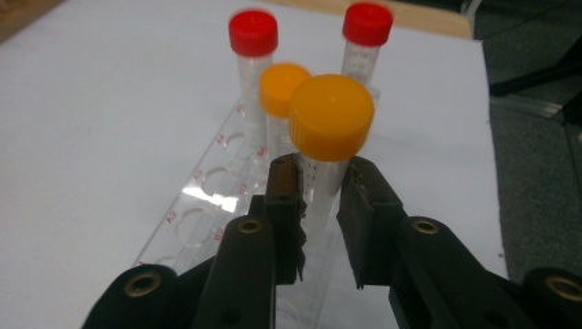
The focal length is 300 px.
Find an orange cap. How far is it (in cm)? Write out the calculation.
Position in the image: (332, 103)
Edge pixels: (331, 74), (331, 161)
Apparent span = 161 − 74 = 87 px
Real span ≈ 1.8 cm
Depth = focal length × real span / apparent span = 300 × 1.8 / 87 = 6.2 cm
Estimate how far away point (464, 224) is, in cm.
21.1
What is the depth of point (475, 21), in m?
1.49
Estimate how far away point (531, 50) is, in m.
1.36
